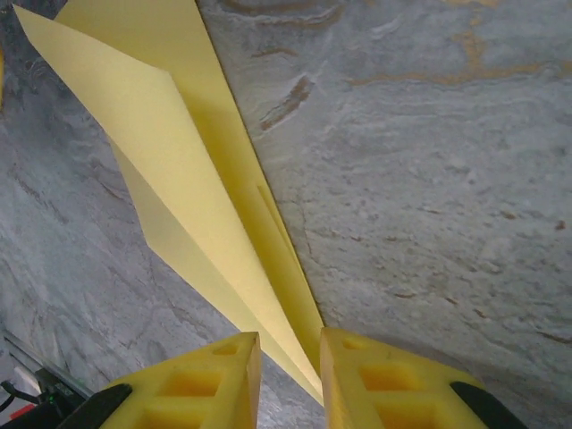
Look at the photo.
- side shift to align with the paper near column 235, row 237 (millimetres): 19 left
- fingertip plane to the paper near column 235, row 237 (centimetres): 4
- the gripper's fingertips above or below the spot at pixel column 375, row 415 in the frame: above
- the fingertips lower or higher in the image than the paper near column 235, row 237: lower
